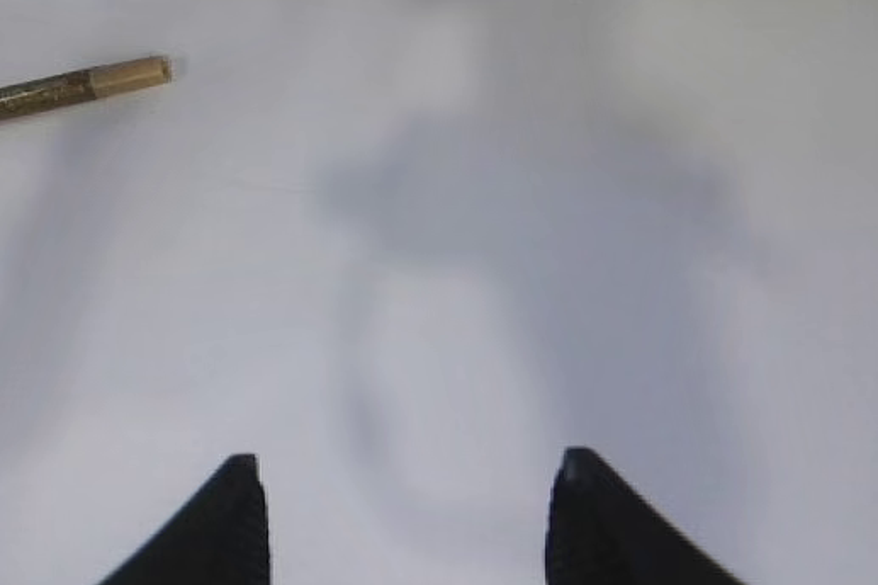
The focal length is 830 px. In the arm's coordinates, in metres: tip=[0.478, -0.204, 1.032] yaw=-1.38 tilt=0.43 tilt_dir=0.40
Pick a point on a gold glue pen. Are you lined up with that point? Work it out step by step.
Gold glue pen: at (31, 99)
Going straight down, the gripper lands at: (445, 352)
Error right in the picture ≈ -0.183 m
Error up in the picture ≈ 0.112 m
Picture right, in the arm's axes = (cos(yaw), sin(yaw)) = (cos(-1.38), sin(-1.38)) = (0.190, -0.982)
Picture up, in the arm's axes = (-sin(yaw), cos(yaw)) = (0.982, 0.190)
Move = error right * picture right + error up * picture up = -0.183 * (0.190, -0.982) + 0.112 * (0.982, 0.190) = (0.075, 0.201) m
Target = tip + move = (0.478, -0.204) + (0.075, 0.201) = (0.553, -0.003) m
Distance to move = sqrt(0.075^2 + 0.201^2) = 0.215 m
Lined up (within 0.02 m)? 0.215 >= 0.02, so no
